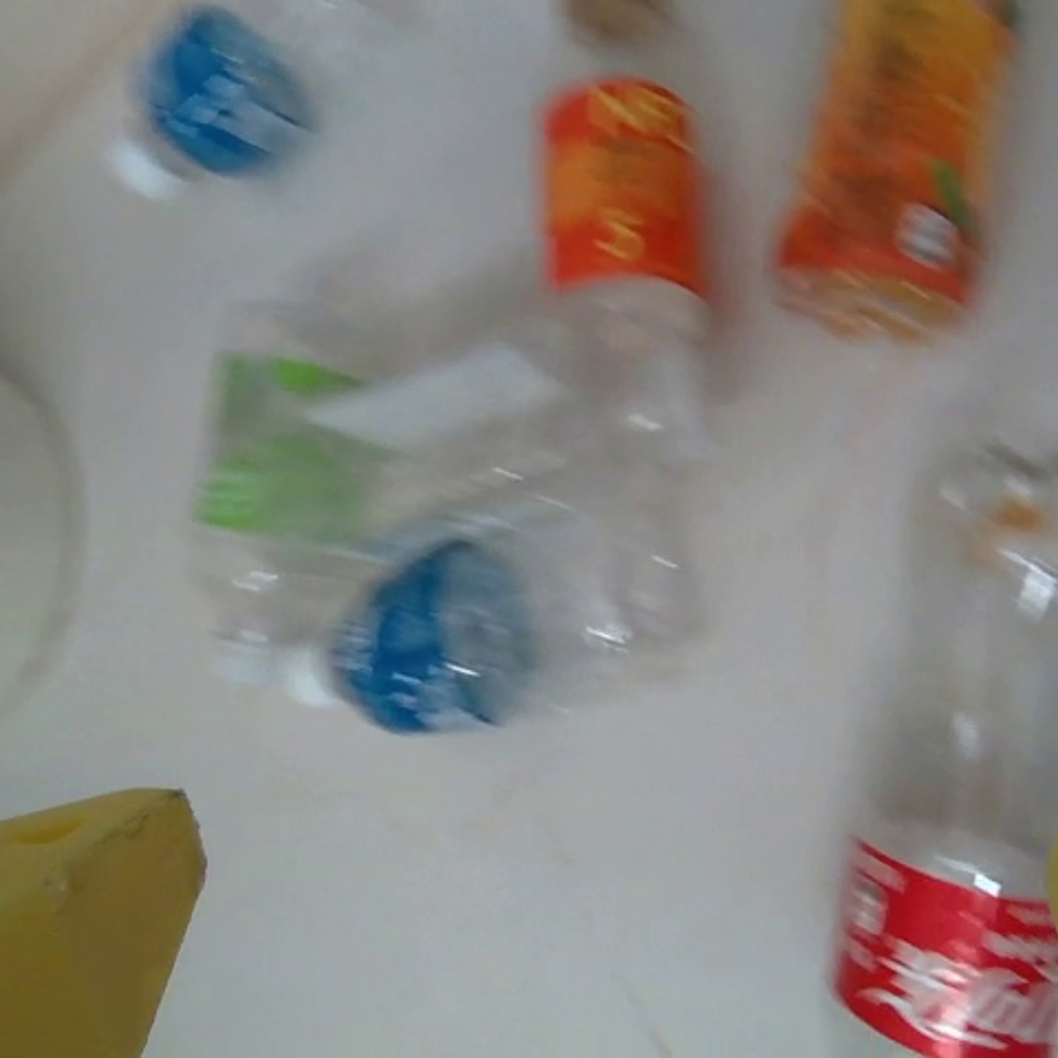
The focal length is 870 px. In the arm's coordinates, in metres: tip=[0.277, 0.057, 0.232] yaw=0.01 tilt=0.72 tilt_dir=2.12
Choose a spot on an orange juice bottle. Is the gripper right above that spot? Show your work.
Orange juice bottle: pixel (882, 236)
Spot straight below the gripper: (890, 707)
Gap right in the picture ≈ 0.011 m
Gap up in the picture ≈ 0.137 m
Picture right, in the arm's axes = (cos(yaw), sin(yaw)) = (cos(0.01), sin(0.01)) = (1.000, 0.010)
Picture up, in the arm's axes = (-sin(yaw), cos(yaw)) = (-0.010, 1.000)
Move = gap right × picture right + gap up × picture up = 0.011 × (1.000, 0.010) + 0.137 × (-0.010, 1.000) = (0.010, 0.137) m
New position = tip + move = (0.277, 0.057) + (0.010, 0.137) = (0.287, 0.194) m
Length of the move = √(0.010² + 0.137²) = 0.137 m
Lined up (within 0.02 m)? 0.137 ≥ 0.02, so no
